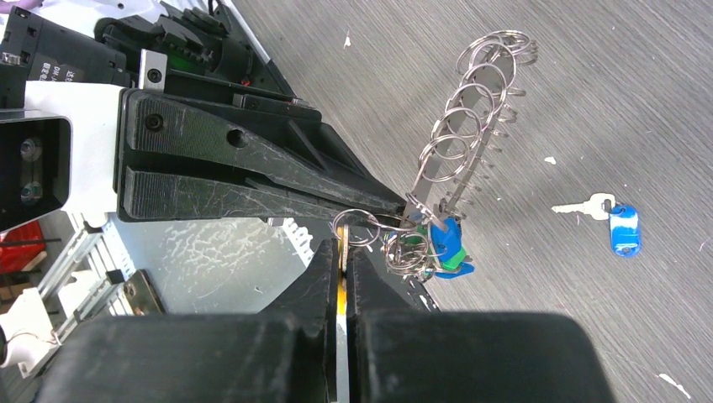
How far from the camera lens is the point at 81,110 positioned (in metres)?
0.15

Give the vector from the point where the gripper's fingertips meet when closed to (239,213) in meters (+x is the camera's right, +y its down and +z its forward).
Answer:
(-0.049, -0.015, 0.017)

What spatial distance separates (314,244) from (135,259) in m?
0.40

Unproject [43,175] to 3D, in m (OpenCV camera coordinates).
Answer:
(-0.124, -0.012, 0.144)

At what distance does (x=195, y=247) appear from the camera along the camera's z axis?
0.60 m

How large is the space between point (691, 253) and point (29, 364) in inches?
44.36

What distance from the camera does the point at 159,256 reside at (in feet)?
2.12

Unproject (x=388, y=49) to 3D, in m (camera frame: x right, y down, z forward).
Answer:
(0.044, -0.188, 0.437)

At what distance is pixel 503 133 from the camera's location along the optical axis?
38.4 centimetres

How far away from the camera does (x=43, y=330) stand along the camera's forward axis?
0.77 metres

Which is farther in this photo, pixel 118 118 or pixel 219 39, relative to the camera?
pixel 219 39

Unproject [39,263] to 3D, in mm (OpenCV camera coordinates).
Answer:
(-1992, 365, 2295)

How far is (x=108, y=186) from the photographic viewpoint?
162 mm

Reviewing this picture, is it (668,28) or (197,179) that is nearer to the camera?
(197,179)

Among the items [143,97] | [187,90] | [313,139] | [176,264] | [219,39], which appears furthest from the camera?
[176,264]

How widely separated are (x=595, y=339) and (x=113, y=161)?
427mm

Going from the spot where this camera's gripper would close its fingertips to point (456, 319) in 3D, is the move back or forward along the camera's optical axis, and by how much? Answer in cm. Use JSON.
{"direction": "back", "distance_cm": 11.5}

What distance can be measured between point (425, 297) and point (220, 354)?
0.42 metres

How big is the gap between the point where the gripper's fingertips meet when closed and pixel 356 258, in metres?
0.03

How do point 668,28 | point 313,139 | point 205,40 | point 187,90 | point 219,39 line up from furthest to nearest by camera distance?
point 219,39, point 205,40, point 668,28, point 313,139, point 187,90

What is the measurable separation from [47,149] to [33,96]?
2.0 cm

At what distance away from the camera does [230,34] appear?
53.5 centimetres

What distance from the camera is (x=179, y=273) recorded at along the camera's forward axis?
0.62 metres

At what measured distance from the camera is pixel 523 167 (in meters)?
0.38

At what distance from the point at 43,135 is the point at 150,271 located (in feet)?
1.95

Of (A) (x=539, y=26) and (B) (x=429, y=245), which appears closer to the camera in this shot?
(B) (x=429, y=245)

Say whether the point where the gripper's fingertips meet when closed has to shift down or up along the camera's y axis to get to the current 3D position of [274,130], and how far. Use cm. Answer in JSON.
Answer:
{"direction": "up", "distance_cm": 5.7}
